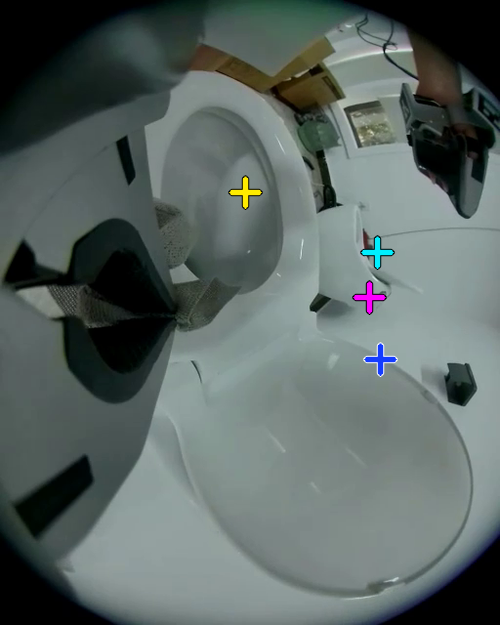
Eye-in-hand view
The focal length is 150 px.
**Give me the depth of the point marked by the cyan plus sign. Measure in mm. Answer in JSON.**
{"result_mm": 1159}

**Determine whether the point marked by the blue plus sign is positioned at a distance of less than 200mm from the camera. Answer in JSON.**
{"result": false}

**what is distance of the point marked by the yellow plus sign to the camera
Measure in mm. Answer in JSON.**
{"result_mm": 266}

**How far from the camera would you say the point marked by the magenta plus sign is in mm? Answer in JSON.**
{"result_mm": 733}

